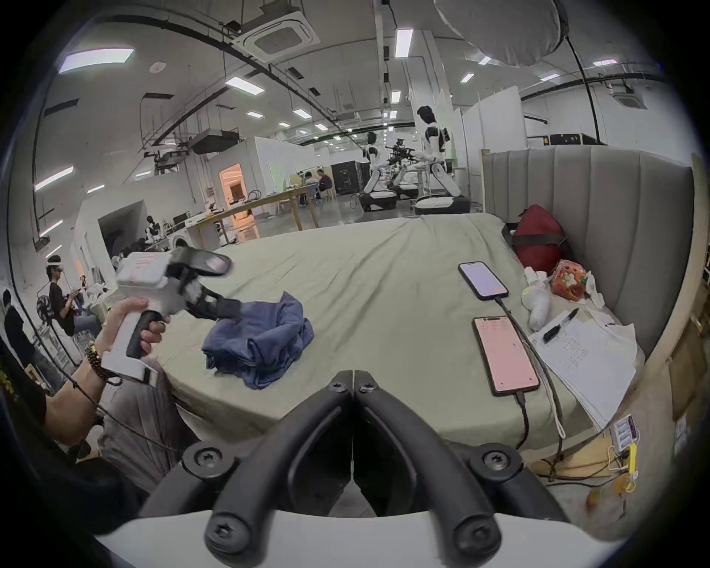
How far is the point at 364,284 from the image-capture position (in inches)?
21.28

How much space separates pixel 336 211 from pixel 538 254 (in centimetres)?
499.4

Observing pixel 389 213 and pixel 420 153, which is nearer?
pixel 420 153

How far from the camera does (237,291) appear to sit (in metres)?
0.644

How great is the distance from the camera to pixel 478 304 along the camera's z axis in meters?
0.387

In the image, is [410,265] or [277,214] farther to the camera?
[277,214]

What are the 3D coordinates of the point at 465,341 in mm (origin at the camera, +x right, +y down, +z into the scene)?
(187, 97, 316)

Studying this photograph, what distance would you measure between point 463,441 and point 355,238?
0.845 metres

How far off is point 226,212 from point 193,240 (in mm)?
821

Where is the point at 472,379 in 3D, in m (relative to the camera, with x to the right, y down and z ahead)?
(0.168, 0.137, 0.250)

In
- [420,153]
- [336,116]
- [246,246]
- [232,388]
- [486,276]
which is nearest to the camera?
[232,388]

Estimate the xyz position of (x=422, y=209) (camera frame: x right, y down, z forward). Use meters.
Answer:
(0.833, -0.918, 2.391)

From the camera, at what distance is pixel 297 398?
0.274 m

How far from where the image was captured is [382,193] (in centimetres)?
370.4

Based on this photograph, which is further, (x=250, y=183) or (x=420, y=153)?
(x=250, y=183)

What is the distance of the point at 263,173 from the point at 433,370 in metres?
7.877

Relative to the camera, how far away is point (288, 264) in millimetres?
778

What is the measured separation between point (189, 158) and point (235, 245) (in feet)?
25.484

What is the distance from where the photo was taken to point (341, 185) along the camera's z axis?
7984 mm

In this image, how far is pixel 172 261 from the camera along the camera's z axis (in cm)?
22.5

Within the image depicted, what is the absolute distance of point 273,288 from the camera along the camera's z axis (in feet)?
2.013

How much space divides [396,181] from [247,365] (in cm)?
518.5

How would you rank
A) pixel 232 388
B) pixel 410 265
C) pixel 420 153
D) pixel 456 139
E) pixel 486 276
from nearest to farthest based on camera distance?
pixel 232 388 → pixel 486 276 → pixel 410 265 → pixel 420 153 → pixel 456 139
